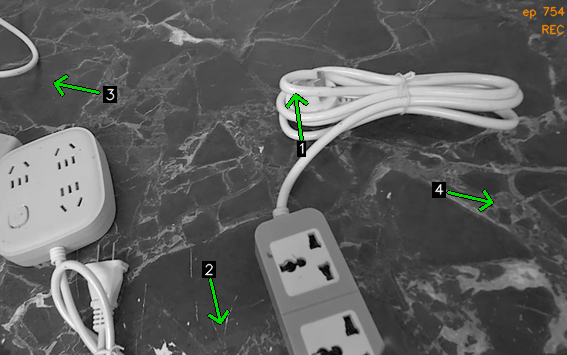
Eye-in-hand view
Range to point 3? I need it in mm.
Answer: About 352 mm
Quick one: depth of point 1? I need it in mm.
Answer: About 305 mm
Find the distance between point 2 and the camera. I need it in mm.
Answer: About 257 mm
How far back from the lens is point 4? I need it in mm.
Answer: About 309 mm
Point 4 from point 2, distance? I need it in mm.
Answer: About 208 mm
